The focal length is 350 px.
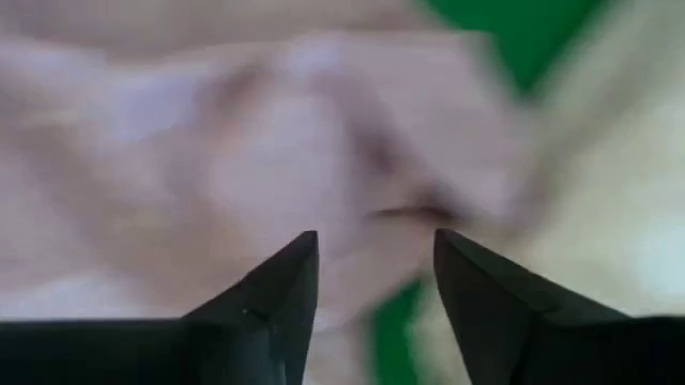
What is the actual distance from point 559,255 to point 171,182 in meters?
0.274

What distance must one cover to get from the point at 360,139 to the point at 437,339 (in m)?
0.150

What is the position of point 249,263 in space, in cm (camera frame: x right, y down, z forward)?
(-6.8, 5.1, 25.3)

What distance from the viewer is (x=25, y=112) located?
10.34 inches

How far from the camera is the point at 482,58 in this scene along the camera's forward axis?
232mm

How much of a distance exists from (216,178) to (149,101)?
0.250 feet

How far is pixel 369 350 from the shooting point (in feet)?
0.813

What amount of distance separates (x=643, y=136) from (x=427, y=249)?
0.492ft

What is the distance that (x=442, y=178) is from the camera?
0.781 feet

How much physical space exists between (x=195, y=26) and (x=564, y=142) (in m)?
0.268

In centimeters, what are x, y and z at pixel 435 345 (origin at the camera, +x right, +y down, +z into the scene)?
(6.5, 10.6, 24.2)

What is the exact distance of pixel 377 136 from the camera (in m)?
0.242

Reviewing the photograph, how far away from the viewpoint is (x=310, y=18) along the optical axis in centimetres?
24.3

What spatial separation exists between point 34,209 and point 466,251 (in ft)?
1.057

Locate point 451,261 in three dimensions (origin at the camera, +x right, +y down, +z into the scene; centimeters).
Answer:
(2.9, 1.8, 9.2)

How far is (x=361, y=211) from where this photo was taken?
0.801 ft

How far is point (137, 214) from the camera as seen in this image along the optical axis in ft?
0.850

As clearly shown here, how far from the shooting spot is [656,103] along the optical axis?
0.212 meters
